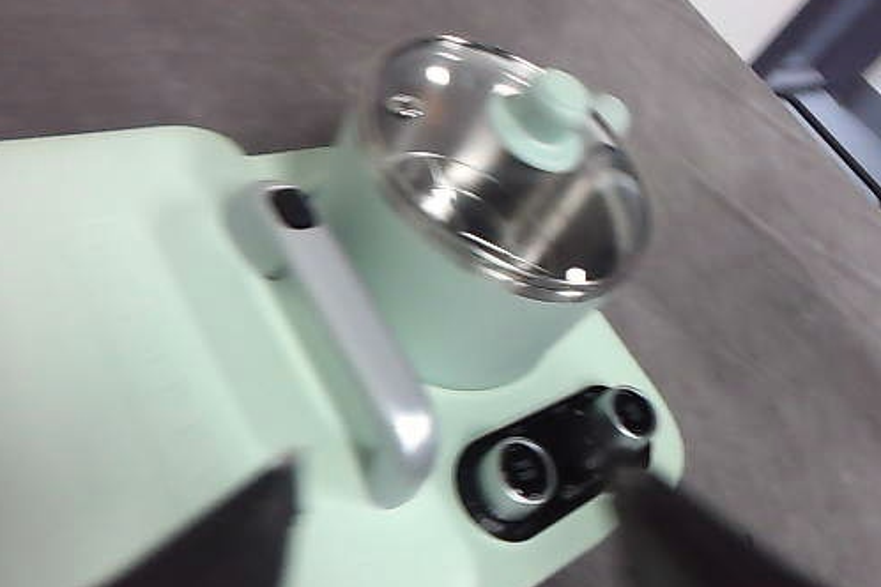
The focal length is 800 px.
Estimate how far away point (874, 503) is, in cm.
57.6
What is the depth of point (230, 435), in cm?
29.6
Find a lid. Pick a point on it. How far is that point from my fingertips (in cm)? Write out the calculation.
Where the fingertips would meet: pixel (462, 476), depth ~ 12.3 cm
Lid: pixel (499, 154), depth ~ 36.6 cm
Forward = object depth - fingertip depth = 36.6 - 12.3 = 24.3 cm
Right of the fingertips ~ 1.9 cm
Down from the fingertips ~ -8.9 cm
Total distance = sqrt(forward**2 + right**2 + down**2) = sqrt(24.3**2 + 1.9**2 + (-8.9)**2) = 25.9 cm
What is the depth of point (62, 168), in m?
0.336
